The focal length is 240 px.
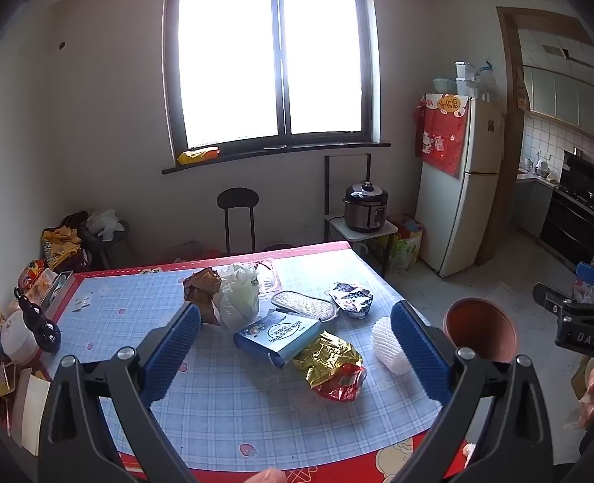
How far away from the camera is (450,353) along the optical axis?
68 mm

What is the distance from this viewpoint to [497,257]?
5.816ft

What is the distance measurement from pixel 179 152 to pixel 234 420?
1.463m

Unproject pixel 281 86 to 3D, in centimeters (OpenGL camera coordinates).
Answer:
(-10.0, 100.8, -131.8)

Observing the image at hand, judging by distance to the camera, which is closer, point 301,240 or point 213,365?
point 213,365

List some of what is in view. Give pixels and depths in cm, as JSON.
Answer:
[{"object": "tabletop", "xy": [227, 408], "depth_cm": 35.1}]

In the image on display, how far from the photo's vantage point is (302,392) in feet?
1.256

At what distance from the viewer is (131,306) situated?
0.570m

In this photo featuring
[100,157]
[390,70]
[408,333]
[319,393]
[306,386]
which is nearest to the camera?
[408,333]

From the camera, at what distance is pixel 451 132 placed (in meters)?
1.227

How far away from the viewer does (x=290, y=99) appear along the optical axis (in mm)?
1392

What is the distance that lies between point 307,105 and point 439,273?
1.619 m

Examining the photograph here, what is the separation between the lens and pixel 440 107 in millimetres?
1237

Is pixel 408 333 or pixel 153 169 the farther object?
pixel 153 169

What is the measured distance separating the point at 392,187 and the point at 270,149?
1.034 meters

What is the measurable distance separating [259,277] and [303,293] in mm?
145

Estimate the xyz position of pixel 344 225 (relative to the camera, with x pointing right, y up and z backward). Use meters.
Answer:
(0.312, 0.105, -1.557)

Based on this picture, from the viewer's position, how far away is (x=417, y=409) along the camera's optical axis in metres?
0.311
